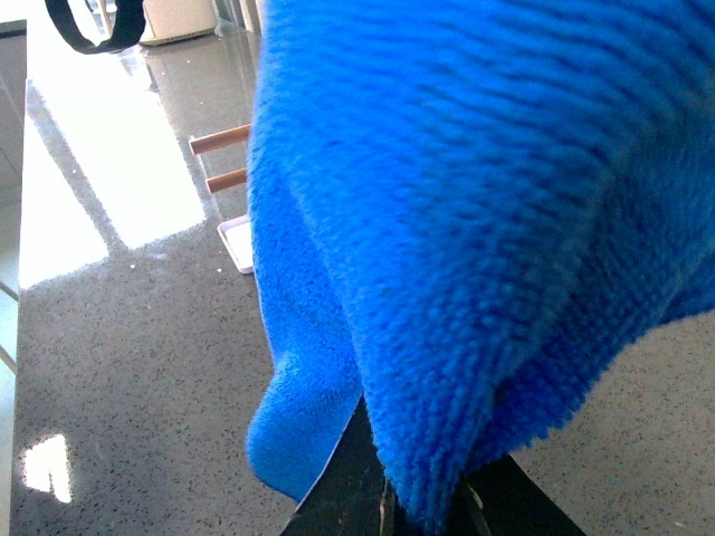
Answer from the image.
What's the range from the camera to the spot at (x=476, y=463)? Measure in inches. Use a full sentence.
The spot at (x=476, y=463) lies at roughly 2.6 in from the camera.
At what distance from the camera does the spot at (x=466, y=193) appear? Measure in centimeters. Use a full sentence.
Looking through the camera, the spot at (x=466, y=193) is about 6.1 cm away.
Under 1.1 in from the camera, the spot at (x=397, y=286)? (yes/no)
no
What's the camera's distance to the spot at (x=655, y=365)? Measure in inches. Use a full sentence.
In camera coordinates, the spot at (x=655, y=365) has a depth of 14.6 in.
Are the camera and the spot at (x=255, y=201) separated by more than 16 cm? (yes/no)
no
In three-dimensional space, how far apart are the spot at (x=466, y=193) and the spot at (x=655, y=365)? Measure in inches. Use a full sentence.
distance from the spot at (x=466, y=193) to the spot at (x=655, y=365) is roughly 15.8 in
